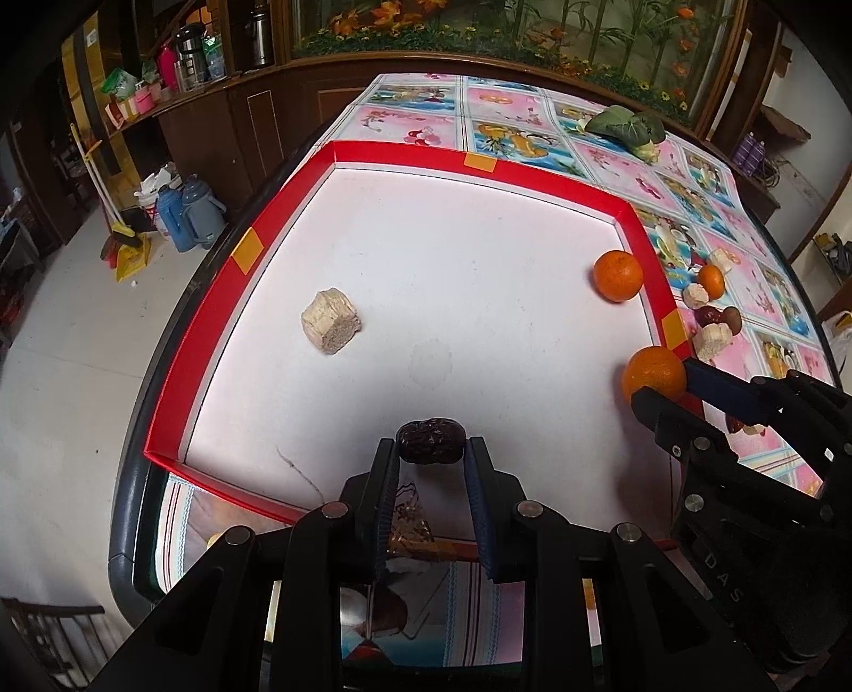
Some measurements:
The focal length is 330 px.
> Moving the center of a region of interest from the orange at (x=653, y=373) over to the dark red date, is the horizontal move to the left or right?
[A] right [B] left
B
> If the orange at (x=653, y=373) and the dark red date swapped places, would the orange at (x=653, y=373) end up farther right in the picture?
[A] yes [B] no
B
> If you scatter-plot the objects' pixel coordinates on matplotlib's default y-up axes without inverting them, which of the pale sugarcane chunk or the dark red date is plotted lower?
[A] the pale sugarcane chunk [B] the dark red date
A
